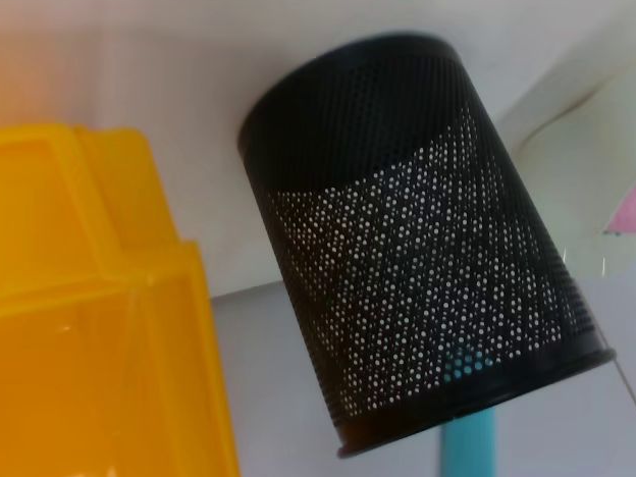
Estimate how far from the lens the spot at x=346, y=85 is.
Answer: about 17.2cm
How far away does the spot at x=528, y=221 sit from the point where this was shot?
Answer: about 17.0cm
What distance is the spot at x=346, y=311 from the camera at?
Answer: about 16.2cm
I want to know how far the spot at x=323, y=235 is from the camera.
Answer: about 16.9cm
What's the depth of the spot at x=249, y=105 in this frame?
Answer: about 18.4cm
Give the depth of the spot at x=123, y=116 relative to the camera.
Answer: about 16.9cm
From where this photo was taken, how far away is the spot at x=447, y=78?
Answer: about 18.2cm
